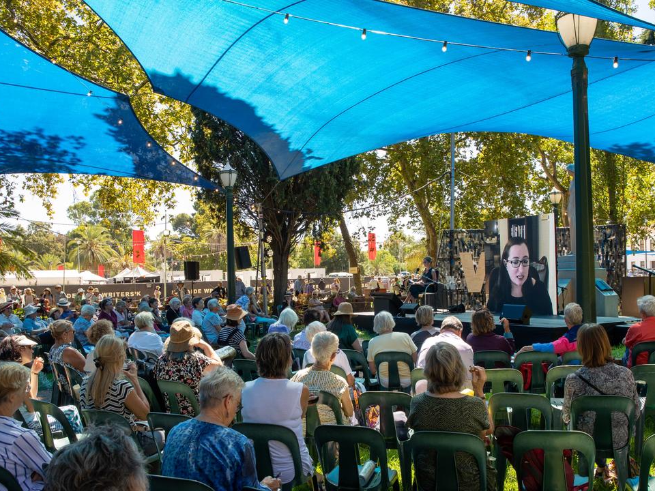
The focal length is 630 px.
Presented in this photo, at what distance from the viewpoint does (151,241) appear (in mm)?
44970

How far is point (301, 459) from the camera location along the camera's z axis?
353 cm

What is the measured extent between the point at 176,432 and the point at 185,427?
0.05 metres

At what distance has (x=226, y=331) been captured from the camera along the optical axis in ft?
24.1

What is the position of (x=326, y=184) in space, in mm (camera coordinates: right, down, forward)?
(-27, -1976, 20455)

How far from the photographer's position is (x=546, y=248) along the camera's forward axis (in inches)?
499

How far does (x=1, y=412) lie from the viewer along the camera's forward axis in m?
3.15

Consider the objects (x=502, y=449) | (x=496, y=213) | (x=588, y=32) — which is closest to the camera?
(x=502, y=449)

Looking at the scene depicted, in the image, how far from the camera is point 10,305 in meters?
12.0

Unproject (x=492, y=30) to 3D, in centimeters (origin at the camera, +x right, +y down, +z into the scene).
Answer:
(176, -229, 665)

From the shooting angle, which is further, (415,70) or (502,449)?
(415,70)

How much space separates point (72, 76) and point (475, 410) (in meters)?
6.33

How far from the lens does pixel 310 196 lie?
2040 cm

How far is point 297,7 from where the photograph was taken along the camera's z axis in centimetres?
609

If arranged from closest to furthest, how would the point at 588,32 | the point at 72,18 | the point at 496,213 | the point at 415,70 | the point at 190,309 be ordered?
the point at 588,32 < the point at 415,70 < the point at 190,309 < the point at 72,18 < the point at 496,213

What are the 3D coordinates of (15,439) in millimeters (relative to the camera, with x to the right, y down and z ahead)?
(-1440, 897, 2978)

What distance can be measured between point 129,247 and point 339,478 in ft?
199

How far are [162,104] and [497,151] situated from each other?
13.5 m

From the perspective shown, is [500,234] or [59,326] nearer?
[59,326]

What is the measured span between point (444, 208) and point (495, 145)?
3538 mm

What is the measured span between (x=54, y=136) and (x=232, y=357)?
4.76m

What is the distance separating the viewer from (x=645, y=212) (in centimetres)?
2876

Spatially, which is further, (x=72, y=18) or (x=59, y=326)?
(x=72, y=18)
